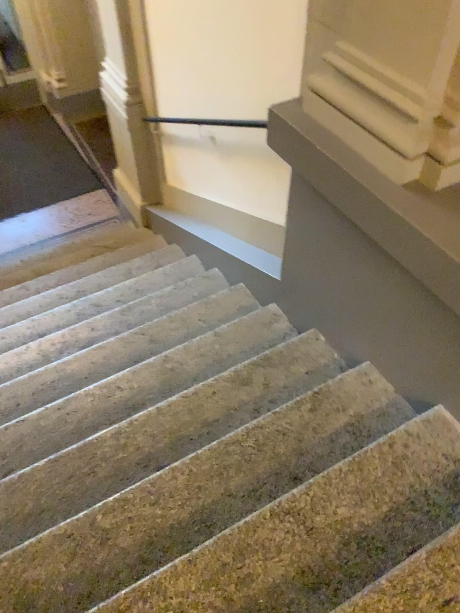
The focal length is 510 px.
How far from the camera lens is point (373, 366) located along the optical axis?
2039mm

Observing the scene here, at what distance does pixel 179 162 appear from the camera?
3592 millimetres

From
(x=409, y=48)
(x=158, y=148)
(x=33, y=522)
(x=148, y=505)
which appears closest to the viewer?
(x=409, y=48)

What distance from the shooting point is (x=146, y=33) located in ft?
11.0

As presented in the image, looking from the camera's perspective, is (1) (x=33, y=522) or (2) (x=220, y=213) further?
(2) (x=220, y=213)

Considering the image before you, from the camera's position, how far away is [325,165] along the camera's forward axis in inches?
65.5

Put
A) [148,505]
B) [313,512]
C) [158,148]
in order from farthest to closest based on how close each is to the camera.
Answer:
[158,148] → [148,505] → [313,512]

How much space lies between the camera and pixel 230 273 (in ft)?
9.84

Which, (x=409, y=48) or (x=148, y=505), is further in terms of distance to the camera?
(x=148, y=505)

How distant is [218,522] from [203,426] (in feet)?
1.51

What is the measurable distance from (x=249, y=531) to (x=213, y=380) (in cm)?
82

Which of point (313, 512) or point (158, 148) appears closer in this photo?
point (313, 512)

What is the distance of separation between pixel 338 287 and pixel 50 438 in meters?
1.36

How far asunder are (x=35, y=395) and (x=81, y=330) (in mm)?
577

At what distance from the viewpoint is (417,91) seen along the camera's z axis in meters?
1.40

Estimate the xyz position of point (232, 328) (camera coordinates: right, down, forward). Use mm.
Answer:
(18, 144, 2619)

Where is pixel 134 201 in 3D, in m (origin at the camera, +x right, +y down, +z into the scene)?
(-0.83, -0.87, 4.45)

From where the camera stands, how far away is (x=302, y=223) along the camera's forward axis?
2.11m

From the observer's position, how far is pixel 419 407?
70.5 inches

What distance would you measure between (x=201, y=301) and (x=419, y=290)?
62.7 inches

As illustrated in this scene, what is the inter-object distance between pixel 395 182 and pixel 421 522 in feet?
3.31

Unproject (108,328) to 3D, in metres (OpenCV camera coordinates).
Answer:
(-0.70, 0.16, 2.92)

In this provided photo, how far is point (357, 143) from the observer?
1.63 m
